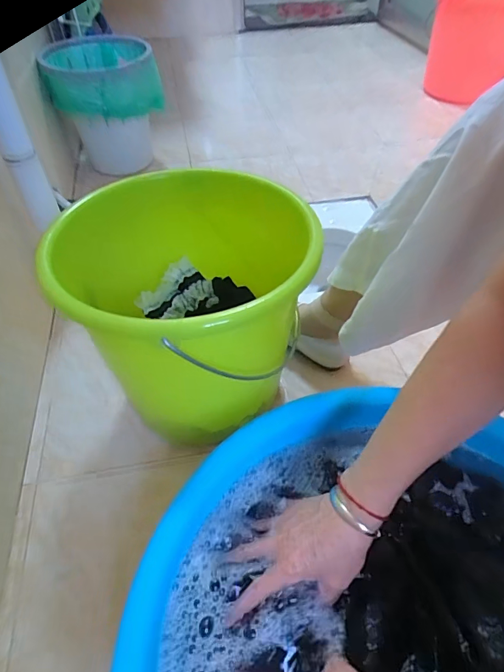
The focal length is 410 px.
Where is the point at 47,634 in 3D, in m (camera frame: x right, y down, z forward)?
(-0.237, 0.346, 0.474)

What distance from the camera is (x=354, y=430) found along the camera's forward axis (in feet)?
1.613

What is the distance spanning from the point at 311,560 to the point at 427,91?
1590 millimetres

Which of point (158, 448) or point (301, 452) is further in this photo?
point (158, 448)

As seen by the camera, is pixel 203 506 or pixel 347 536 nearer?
pixel 347 536

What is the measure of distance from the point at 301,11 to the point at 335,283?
2.222 meters

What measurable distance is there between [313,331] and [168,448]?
0.293 meters

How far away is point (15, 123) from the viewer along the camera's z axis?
1.920 feet

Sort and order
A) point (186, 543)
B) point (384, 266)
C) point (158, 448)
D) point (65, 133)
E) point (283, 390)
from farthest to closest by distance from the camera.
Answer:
point (65, 133) → point (283, 390) → point (158, 448) → point (384, 266) → point (186, 543)

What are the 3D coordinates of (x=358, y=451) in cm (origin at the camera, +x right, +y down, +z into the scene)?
(12.3, 13.4, 47.5)

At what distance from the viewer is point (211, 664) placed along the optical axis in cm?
35.0

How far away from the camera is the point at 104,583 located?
1.669ft

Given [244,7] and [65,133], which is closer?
[65,133]

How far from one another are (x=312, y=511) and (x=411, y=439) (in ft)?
0.408

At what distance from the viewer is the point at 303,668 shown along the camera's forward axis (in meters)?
0.348

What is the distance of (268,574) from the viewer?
0.377 meters

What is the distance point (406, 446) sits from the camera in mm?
340

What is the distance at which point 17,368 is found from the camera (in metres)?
0.599

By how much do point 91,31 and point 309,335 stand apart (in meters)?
0.943

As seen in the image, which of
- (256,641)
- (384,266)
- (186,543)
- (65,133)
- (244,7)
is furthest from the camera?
(244,7)

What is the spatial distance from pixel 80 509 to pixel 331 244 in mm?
800

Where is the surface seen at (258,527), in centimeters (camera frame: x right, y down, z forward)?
(0.7, 19.6, 41.8)

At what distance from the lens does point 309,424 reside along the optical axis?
473 millimetres
